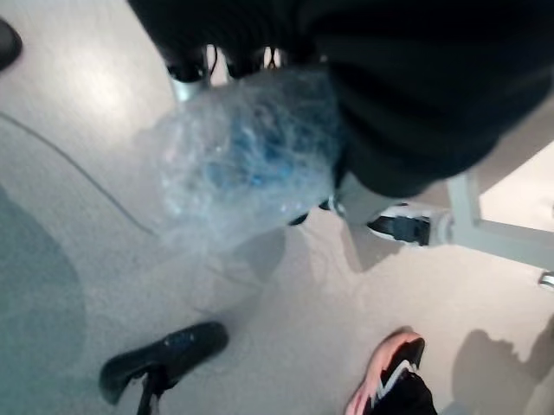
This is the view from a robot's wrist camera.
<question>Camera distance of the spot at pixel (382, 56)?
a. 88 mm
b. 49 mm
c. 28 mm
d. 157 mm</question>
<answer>a</answer>
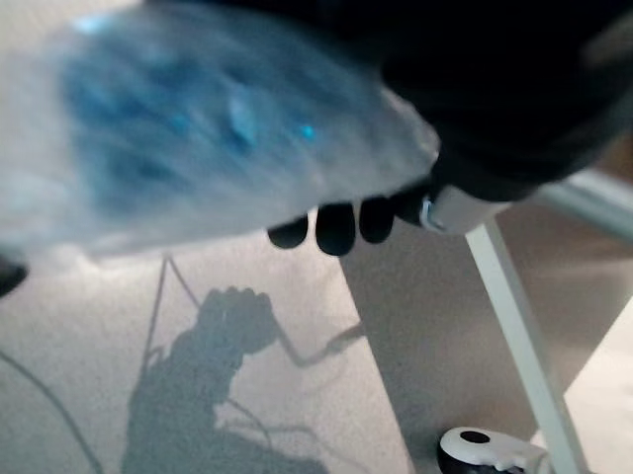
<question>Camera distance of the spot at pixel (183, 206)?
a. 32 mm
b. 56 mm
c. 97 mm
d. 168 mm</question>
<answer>c</answer>
